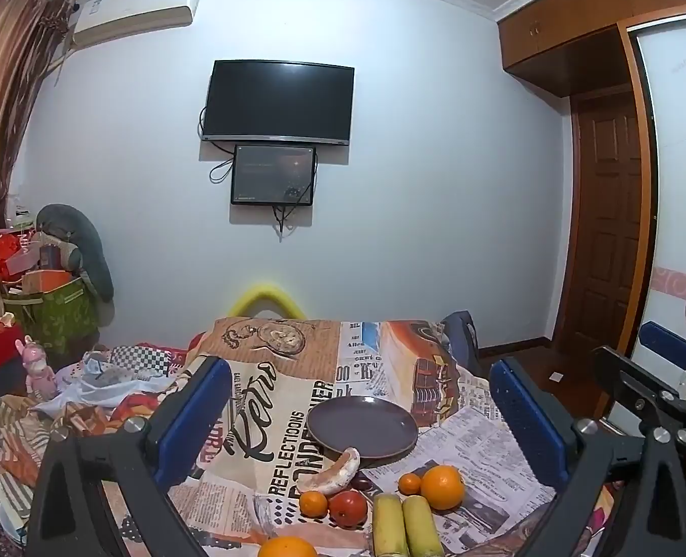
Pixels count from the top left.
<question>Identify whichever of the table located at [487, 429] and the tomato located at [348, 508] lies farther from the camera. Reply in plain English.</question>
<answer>That's the table.</answer>
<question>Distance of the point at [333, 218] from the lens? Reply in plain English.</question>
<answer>Around 1.57 m.</answer>
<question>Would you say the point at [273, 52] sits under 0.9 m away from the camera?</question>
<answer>no</answer>
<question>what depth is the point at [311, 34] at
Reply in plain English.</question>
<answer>Approximately 1.30 m.</answer>
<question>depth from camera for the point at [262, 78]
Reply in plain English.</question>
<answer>I'd estimate 1.26 m.</answer>
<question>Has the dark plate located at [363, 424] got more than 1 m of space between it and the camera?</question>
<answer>no</answer>
